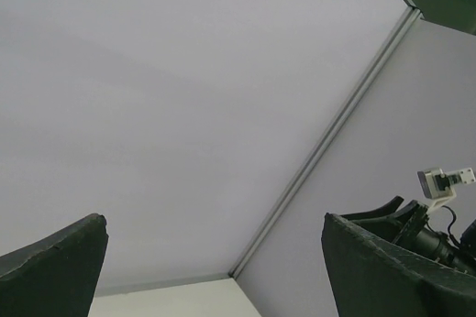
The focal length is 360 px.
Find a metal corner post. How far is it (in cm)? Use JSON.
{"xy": [411, 15], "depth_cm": 91.2}
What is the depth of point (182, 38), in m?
0.631
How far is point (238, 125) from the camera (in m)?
0.833
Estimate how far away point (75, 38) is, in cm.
53.4
